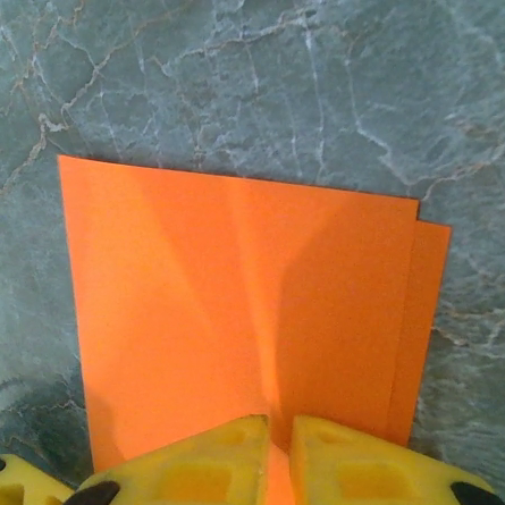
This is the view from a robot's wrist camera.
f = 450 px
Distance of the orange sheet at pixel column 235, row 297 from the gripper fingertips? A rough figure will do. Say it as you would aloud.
three centimetres
